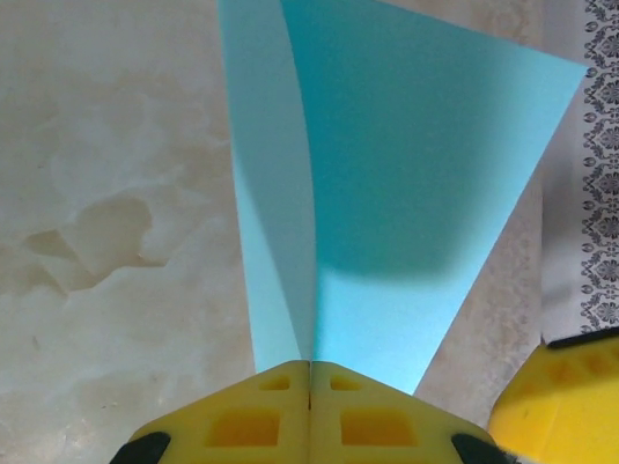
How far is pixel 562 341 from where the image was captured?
168mm

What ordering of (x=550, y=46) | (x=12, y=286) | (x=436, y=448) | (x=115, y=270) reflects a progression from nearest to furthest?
(x=436, y=448)
(x=12, y=286)
(x=115, y=270)
(x=550, y=46)

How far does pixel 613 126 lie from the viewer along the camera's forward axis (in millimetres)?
596

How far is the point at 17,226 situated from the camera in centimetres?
12.6

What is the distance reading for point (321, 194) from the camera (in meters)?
0.097

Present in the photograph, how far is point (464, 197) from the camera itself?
102 mm

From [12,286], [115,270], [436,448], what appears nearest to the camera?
[436,448]

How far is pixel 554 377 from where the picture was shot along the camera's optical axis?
0.502ft

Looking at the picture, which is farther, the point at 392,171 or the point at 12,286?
the point at 12,286

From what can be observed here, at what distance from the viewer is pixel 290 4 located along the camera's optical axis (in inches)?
3.51

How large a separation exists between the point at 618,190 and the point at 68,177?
2.213ft

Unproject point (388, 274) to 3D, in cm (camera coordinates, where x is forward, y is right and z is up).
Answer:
(10.6, 1.8, -1.0)

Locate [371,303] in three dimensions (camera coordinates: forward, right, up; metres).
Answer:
(0.108, 0.015, -0.017)

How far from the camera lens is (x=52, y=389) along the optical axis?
0.447 ft

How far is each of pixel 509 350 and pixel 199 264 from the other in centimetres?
44.3

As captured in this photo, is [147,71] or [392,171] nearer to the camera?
[392,171]

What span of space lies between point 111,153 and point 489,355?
421mm

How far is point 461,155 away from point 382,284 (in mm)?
34

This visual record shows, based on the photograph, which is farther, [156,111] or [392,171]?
[156,111]

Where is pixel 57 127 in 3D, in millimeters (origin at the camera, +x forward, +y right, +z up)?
(133, -75, 31)

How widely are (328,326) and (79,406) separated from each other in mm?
91

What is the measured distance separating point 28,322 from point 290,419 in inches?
3.89

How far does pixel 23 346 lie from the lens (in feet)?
0.424
